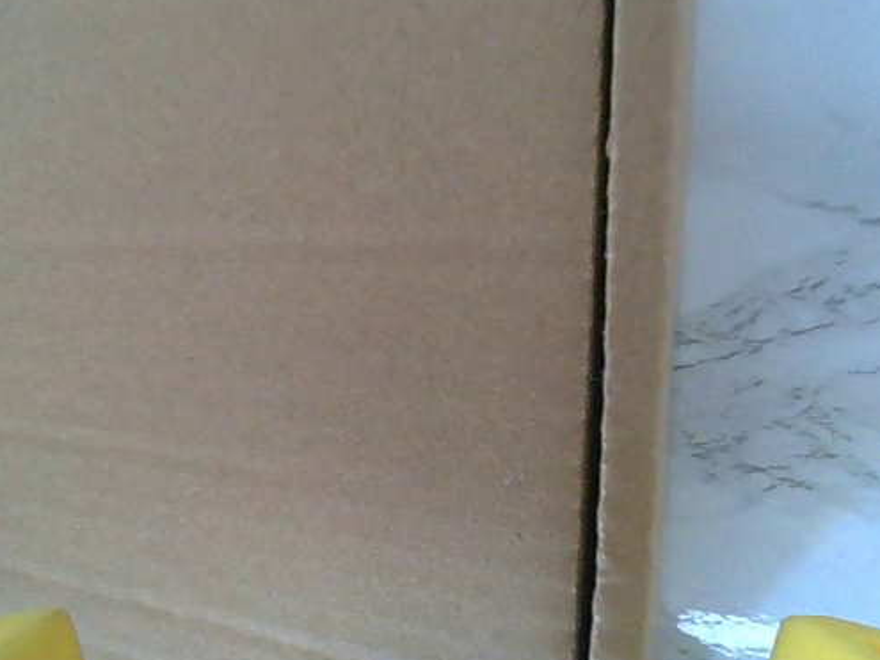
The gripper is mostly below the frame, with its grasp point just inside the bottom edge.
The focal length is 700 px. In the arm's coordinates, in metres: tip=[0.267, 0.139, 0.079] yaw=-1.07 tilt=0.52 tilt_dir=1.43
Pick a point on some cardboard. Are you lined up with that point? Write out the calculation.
Cardboard: pixel (226, 230)
Where the gripper would land: (557, 505)
Error right in the picture: about -0.092 m
Error up in the picture: about 0.063 m
Picture right, in the arm's axes = (cos(yaw), sin(yaw)) = (cos(-1.07), sin(-1.07)) = (0.480, -0.877)
Picture up, in the arm's axes = (-sin(yaw), cos(yaw)) = (0.877, 0.480)
Move = error right * picture right + error up * picture up = -0.092 * (0.480, -0.877) + 0.063 * (0.877, 0.480) = (0.011, 0.111) m
New position = tip + move = (0.267, 0.139) + (0.011, 0.111) = (0.278, 0.250) m
Length of the move = sqrt(0.011^2 + 0.111^2) = 0.112 m
Lined up (within 0.02 m)? 0.112 >= 0.02, so no
